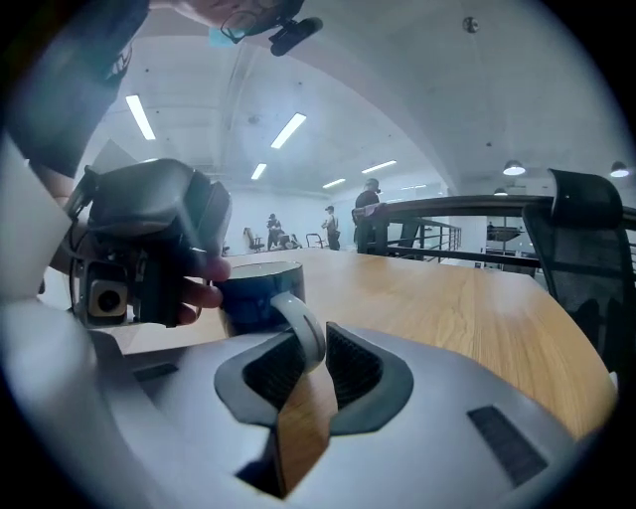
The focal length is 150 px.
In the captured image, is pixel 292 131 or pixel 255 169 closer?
pixel 292 131

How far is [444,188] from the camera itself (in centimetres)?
332.7

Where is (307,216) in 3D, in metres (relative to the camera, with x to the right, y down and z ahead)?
(-0.409, -1.340, 5.689)

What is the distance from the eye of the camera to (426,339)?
5.50 inches

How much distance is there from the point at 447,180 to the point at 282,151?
172.32 inches

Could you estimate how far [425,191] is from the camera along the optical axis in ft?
12.298

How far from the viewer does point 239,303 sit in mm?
90

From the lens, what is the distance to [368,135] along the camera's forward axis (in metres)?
3.186

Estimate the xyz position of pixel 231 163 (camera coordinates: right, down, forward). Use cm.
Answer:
(-267.3, -268.3, 384.4)

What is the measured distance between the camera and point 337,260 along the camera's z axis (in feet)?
2.079

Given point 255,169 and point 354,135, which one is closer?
point 354,135

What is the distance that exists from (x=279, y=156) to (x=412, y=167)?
4074mm

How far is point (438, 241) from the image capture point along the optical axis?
242.2 cm

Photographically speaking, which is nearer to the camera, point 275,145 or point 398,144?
point 275,145

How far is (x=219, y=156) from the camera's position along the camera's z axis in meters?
3.398

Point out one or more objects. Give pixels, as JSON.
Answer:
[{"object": "handle", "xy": [296, 310]}]

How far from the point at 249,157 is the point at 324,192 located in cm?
314.6

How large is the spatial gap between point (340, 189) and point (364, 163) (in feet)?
4.841
